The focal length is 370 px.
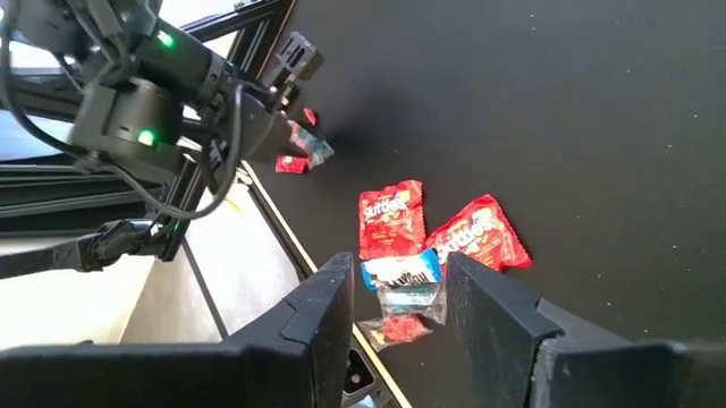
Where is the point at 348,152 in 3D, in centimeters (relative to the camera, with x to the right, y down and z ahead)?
(-2.5, -6.2, 42.9)

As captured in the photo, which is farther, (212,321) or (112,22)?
(212,321)

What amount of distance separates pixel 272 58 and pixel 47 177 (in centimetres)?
229.4

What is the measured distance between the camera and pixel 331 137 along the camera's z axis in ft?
1.474

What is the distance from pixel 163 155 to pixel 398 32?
26.4cm

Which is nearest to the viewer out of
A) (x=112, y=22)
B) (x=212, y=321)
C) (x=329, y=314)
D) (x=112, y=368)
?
(x=112, y=368)

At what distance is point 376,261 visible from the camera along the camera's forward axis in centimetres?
37.2

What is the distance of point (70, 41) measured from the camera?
0.268 metres

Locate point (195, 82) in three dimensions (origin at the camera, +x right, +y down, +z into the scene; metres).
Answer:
(-0.152, -0.107, 0.318)

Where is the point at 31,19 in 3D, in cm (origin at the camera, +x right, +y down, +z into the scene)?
(-23.7, -13.0, 25.5)

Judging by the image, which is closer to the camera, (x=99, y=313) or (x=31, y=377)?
(x=31, y=377)

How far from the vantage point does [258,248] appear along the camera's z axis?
53.1cm

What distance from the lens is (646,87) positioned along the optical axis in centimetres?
25.2

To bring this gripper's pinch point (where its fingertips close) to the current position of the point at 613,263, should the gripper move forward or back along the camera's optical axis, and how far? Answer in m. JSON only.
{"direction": "forward", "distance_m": 0.149}

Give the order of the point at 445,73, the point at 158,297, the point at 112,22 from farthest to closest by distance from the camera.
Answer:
the point at 158,297 → the point at 445,73 → the point at 112,22

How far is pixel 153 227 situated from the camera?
2.202 ft

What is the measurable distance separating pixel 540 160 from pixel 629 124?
0.206 ft

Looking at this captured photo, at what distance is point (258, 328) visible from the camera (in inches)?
2.43

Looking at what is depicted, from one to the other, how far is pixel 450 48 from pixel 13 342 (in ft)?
11.540

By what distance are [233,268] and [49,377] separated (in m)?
2.243

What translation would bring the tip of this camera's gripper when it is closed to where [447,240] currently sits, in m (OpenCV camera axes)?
(0.056, 0.012, 0.211)

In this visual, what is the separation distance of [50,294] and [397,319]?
3159 millimetres

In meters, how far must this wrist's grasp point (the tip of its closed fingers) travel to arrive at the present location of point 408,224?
0.250

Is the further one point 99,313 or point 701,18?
point 99,313

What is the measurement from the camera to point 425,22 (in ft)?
1.220

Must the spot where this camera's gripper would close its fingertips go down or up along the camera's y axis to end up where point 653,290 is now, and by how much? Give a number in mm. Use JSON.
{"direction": "down", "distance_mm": 38}

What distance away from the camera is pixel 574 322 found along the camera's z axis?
65 millimetres
